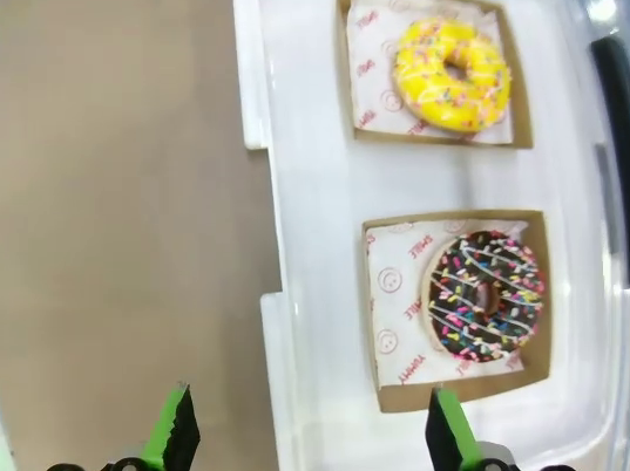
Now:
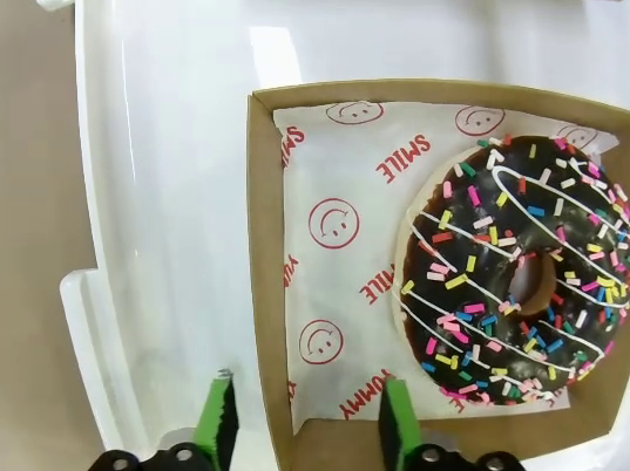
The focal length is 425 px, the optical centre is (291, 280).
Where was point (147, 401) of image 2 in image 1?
[297, 381]
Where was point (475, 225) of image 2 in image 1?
[458, 273]
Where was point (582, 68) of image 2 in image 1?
[508, 187]
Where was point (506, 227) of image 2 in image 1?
[471, 272]
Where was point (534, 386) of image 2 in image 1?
[496, 346]
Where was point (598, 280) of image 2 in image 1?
[518, 292]
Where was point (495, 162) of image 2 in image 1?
[463, 245]
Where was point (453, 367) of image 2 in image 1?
[456, 339]
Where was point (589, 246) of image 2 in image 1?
[511, 277]
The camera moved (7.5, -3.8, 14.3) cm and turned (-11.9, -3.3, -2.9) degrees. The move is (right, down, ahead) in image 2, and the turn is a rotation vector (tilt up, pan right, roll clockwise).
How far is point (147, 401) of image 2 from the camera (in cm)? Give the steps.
Match in image 1: (297, 381)
Lens distortion: too large to triangulate
Depth: about 15.5 cm
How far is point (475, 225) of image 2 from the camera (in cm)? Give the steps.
Match in image 1: (458, 273)
Lens distortion: too large to triangulate
Depth: about 11.2 cm
